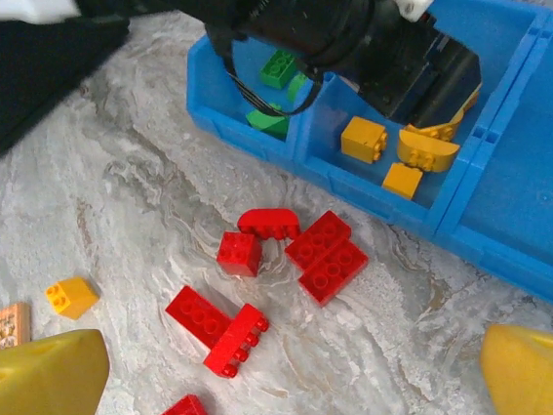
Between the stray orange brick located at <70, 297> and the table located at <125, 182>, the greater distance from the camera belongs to the table.
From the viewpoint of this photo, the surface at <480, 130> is 303 millimeters away.
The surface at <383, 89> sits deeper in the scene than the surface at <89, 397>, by 158 millimeters.
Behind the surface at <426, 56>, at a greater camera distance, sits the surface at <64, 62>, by 321 millimeters.
